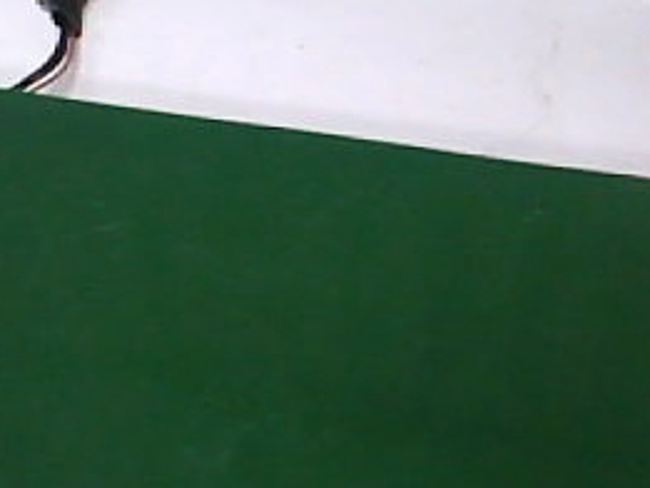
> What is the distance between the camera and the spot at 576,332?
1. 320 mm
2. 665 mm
1. 320 mm
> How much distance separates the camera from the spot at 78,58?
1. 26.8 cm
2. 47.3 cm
2. 47.3 cm
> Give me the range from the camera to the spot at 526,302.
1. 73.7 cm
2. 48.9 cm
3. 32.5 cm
3. 32.5 cm
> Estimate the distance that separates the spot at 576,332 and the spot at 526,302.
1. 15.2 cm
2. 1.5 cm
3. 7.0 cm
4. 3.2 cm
2. 1.5 cm
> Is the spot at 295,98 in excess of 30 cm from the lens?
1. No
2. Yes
2. Yes
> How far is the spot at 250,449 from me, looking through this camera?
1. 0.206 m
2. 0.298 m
2. 0.298 m
